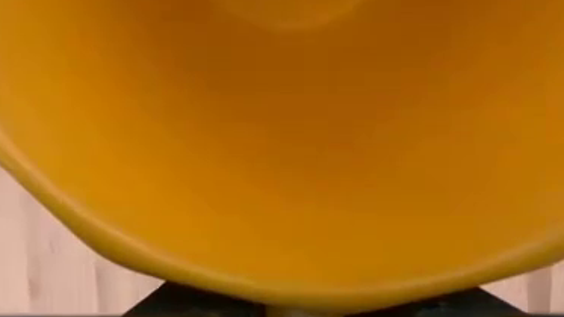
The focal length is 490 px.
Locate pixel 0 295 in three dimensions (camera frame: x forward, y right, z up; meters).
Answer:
(0.326, -0.191, -0.093)

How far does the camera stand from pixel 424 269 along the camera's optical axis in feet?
0.231

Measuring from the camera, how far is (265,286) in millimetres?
65

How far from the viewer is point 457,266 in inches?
2.60

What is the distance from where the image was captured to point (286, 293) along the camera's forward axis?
0.213ft

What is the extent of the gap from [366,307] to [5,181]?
0.313 m

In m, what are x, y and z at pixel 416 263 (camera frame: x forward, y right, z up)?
(0.072, 0.019, -0.015)

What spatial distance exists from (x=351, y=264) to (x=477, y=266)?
0.016m

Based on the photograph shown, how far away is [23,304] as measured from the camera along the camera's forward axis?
32.9 cm

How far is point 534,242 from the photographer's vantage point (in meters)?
0.065

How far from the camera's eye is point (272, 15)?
13.9cm

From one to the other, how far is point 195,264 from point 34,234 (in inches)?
11.85

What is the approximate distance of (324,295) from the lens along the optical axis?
6.5cm

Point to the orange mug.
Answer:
[286,50]

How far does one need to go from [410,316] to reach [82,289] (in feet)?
1.036
